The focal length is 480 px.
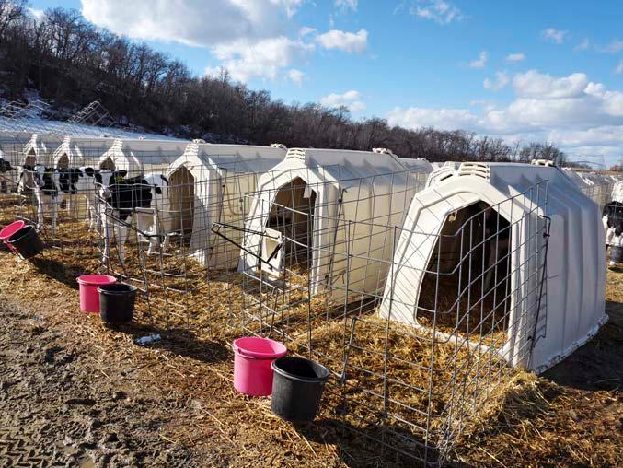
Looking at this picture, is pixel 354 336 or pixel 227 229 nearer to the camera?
pixel 354 336

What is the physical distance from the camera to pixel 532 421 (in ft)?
13.2

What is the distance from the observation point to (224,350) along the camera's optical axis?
16.5ft

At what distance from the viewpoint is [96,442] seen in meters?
3.38

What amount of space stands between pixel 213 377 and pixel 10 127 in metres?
30.0

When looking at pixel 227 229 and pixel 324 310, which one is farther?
pixel 227 229

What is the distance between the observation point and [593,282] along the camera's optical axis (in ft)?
20.3

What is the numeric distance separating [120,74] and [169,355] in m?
52.3

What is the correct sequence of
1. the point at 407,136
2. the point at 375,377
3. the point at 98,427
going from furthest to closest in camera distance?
the point at 407,136 > the point at 375,377 > the point at 98,427

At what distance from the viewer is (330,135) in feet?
175

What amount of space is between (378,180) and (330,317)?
2.68 metres

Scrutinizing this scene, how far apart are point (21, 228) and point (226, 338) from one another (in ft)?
14.9

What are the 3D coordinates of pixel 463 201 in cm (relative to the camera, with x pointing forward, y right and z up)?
(548, 173, 37)

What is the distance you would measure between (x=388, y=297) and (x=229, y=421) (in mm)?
2709

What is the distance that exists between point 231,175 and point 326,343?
14.8ft

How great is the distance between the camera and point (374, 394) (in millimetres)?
3776

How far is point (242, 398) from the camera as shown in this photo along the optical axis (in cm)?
409

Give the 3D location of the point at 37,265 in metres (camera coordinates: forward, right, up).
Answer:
(7.49, -4.39, -0.51)

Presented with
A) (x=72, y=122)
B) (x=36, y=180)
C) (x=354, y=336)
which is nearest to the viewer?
(x=354, y=336)

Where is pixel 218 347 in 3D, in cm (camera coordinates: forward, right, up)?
(508, -100, -122)

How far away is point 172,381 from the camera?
431 cm

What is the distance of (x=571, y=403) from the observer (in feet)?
14.6

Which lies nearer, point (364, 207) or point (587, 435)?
point (587, 435)
